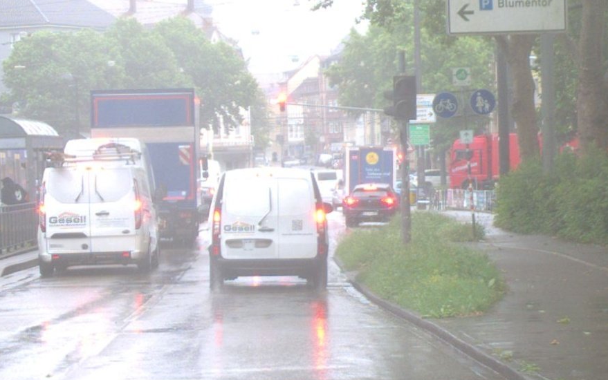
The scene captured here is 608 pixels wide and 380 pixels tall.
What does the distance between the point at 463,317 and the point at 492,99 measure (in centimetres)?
2892

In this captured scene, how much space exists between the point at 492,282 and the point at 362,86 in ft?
32.1

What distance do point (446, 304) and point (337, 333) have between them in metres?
8.45

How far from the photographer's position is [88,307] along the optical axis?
4126 cm

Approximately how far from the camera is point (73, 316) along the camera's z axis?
41.2 metres

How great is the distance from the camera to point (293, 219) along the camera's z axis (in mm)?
34176

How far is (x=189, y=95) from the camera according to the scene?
2268 inches

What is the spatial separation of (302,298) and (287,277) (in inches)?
29.9

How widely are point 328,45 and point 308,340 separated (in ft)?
15.6

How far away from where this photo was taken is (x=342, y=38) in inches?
1426

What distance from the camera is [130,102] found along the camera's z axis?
57.6m

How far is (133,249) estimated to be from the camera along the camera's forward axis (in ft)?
135

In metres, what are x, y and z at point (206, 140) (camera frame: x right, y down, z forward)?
(-2.38, -1.19, 57.71)

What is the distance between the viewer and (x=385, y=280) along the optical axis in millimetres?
34844

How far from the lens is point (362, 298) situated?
36.1m

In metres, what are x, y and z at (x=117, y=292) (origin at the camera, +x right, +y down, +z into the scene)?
(-3.24, 1.78, 41.31)

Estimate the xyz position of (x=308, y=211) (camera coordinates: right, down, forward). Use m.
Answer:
(0.06, 0.31, 34.19)
